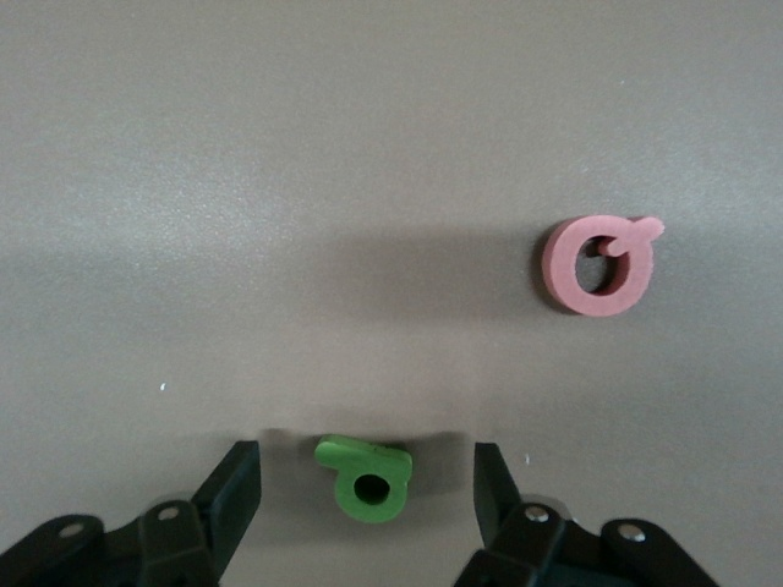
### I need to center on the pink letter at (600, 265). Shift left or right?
Right.

